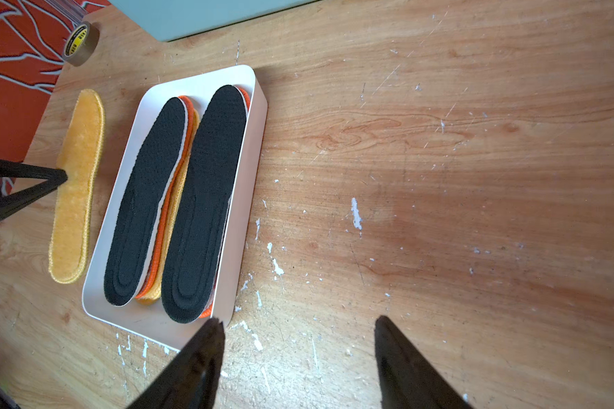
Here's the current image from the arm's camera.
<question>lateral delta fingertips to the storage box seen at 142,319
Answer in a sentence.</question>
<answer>That's 6.5 inches to the left.</answer>
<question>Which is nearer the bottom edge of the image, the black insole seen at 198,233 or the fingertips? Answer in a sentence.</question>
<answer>The fingertips are nearer the bottom of the image than the black insole seen at 198,233.</answer>
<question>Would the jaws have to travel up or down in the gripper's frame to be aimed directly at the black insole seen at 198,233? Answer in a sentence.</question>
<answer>Go down.</answer>
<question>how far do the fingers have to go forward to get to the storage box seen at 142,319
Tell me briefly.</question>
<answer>The storage box seen at 142,319: 4.0 inches.</answer>
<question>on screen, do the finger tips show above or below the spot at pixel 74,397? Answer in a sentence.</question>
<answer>In the camera image, the finger tips are above the spot at pixel 74,397.</answer>
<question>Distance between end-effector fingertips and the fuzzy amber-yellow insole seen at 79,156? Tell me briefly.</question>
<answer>14.9 inches from the fingertips.</answer>
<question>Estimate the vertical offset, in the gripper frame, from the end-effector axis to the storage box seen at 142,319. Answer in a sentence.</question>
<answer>Shift 5.1 inches down.</answer>
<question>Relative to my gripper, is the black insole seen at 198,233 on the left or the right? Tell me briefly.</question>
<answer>Left, I think.</answer>
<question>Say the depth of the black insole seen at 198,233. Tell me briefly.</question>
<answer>Close to 9.4 inches.</answer>
